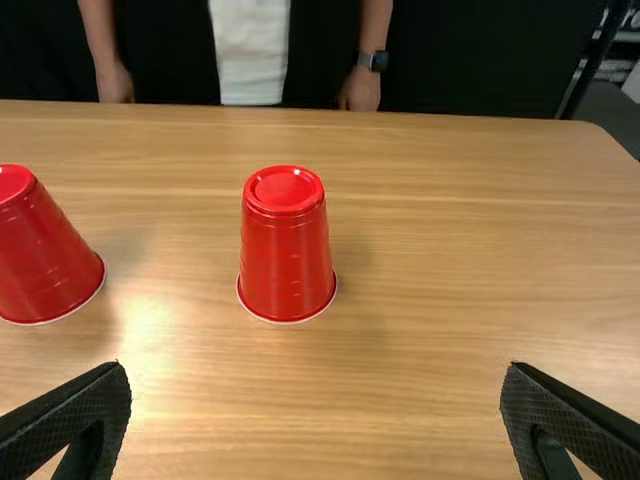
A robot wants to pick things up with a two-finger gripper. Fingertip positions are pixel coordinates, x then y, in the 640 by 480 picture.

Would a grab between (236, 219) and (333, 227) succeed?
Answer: Yes

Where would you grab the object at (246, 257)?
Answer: [[229, 227], [338, 224]]

